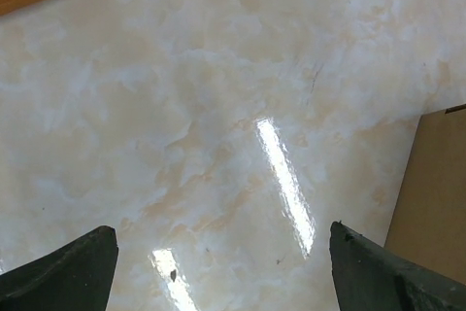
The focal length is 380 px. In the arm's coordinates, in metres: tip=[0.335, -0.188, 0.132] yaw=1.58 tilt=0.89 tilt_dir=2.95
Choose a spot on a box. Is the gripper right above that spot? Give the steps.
Box: at (458, 219)
Where the gripper would land: (183, 213)
Gap right in the picture ≈ 0.158 m
Gap up in the picture ≈ -0.001 m
Picture right, in the arm's axes = (cos(yaw), sin(yaw)) = (cos(1.58), sin(1.58)) = (-0.009, 1.000)
Picture up, in the arm's axes = (-sin(yaw), cos(yaw)) = (-1.000, -0.009)
Move = gap right * picture right + gap up * picture up = 0.158 * (-0.009, 1.000) + (-0.001) * (-1.000, -0.009) = (0.000, 0.158) m
New position = tip + move = (0.335, -0.188) + (0.000, 0.158) = (0.335, -0.030) m
Distance to move = sqrt(0.000^2 + 0.158^2) = 0.158 m
Lined up (within 0.02 m)? 0.158 >= 0.02, so no
